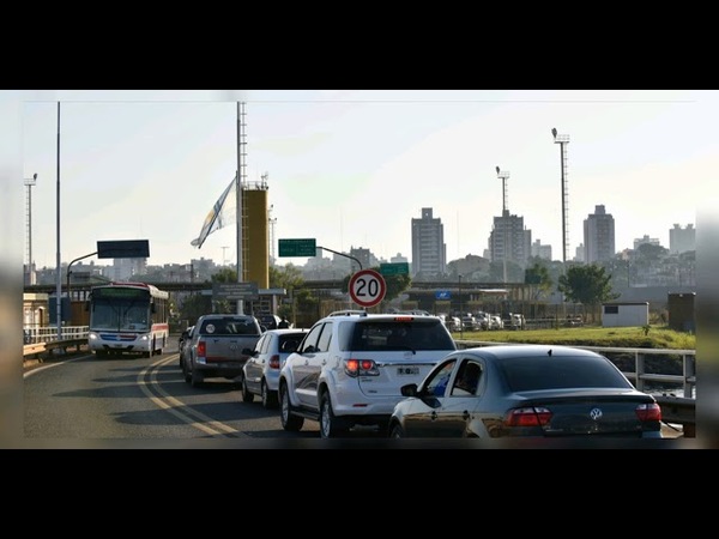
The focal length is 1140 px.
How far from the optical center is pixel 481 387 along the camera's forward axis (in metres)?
10.2

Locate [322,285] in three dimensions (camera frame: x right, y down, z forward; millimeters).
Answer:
(-1812, 802, 56375)

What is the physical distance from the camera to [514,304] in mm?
41969

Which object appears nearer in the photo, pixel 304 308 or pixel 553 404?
pixel 553 404

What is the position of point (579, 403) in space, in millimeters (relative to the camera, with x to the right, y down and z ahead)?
(1824, 1108, 9430)

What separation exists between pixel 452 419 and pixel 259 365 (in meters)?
12.4

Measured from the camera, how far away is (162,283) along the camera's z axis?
5972 centimetres

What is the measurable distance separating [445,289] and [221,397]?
45.5ft

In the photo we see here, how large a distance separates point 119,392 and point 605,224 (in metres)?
13.7

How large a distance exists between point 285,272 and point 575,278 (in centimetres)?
3451

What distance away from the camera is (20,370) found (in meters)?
8.53

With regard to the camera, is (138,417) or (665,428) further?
(138,417)

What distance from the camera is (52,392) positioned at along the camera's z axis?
88.7ft

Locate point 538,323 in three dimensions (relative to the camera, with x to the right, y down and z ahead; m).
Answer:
(5.40, 1.64, 34.25)

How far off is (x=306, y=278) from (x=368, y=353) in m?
49.0

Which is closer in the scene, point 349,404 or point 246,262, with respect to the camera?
point 349,404

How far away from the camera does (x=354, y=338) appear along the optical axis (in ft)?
50.2

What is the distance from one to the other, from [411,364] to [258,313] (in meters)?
45.2

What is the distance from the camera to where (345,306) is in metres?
41.7

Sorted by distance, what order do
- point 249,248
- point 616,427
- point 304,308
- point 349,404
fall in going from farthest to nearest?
point 304,308, point 249,248, point 349,404, point 616,427

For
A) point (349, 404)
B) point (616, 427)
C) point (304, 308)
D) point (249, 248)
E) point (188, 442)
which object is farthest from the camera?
point (304, 308)

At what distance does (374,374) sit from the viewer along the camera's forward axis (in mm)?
15070

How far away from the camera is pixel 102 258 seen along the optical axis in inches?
1949
